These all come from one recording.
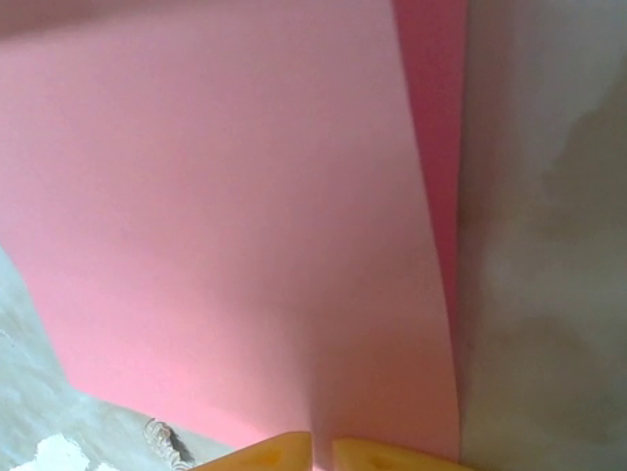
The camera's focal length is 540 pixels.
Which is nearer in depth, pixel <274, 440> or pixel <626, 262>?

pixel <626, 262>

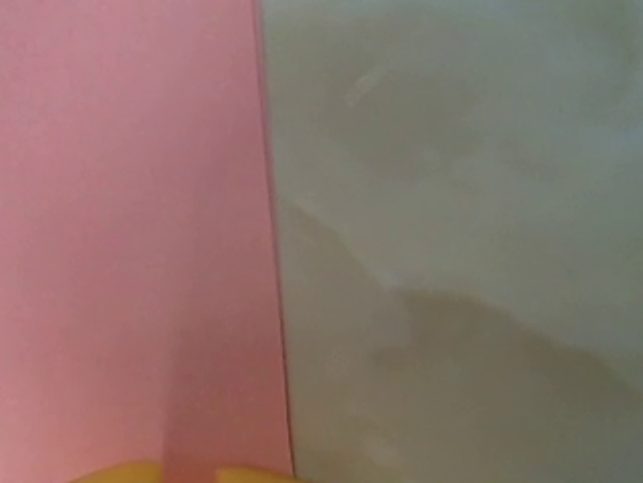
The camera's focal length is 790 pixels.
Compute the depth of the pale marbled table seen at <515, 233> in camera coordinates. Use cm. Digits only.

6.1

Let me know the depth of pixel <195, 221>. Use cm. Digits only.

7.3

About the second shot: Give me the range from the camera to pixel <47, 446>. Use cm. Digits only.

9.6

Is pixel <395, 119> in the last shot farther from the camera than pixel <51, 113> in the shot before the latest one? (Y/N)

N

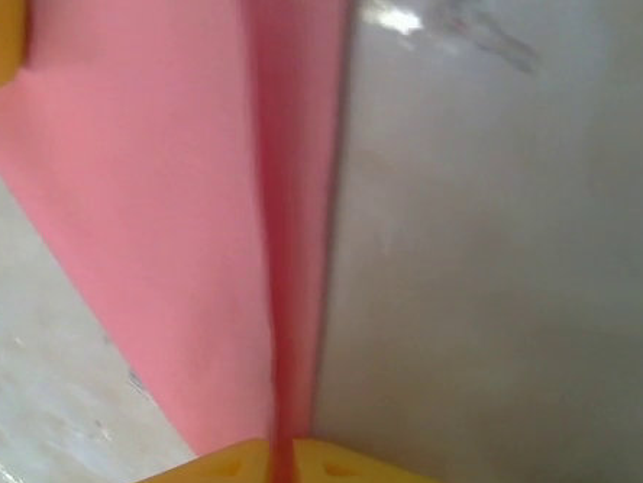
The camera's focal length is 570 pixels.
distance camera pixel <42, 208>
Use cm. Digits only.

9.7

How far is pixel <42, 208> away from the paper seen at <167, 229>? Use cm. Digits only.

2.7

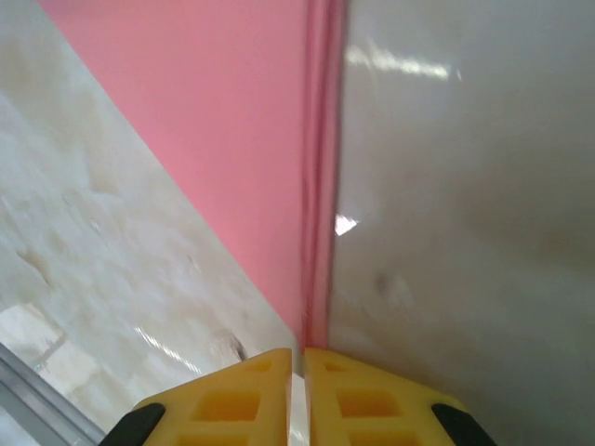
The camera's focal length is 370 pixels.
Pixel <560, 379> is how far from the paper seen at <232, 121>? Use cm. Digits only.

7.9

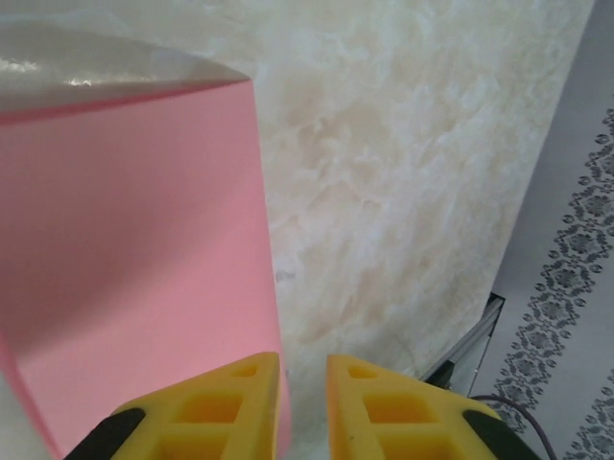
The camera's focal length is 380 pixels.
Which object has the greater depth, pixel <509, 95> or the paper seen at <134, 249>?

pixel <509, 95>

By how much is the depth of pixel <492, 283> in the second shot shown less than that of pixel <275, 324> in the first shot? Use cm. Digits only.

2.0

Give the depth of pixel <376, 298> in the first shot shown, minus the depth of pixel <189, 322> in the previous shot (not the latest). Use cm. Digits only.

-4.1

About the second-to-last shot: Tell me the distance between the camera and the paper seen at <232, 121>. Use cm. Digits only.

7.9

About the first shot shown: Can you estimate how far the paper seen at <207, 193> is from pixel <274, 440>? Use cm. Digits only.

3.9

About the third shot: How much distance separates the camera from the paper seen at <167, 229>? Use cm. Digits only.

8.7

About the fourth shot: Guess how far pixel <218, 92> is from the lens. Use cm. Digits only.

7.8

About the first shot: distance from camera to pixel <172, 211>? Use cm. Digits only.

8.5

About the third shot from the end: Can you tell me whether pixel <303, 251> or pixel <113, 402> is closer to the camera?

pixel <303, 251>

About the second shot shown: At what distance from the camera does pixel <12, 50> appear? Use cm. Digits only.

7.3

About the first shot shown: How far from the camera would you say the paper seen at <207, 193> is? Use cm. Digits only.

7.9

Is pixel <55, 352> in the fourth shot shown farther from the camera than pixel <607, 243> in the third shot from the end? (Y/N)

Y

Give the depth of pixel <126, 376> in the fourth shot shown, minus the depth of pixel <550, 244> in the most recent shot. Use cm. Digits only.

-42.8

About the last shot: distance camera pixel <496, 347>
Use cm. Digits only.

66.4

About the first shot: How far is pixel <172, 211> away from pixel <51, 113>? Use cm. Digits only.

2.8

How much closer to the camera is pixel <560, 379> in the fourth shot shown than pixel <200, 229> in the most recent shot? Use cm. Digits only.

6.6

